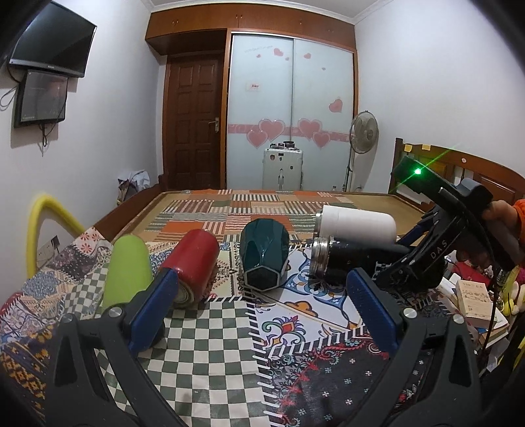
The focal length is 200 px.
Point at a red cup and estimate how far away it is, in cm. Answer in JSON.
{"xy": [194, 263], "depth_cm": 21.8}
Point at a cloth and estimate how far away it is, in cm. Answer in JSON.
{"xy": [210, 355], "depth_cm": 15.2}
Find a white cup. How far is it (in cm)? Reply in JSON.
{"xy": [358, 226], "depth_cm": 28.4}
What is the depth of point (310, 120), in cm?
204.7
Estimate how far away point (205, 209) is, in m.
1.05
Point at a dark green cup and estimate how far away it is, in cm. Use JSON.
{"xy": [264, 259], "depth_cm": 23.1}
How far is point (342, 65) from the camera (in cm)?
180.8
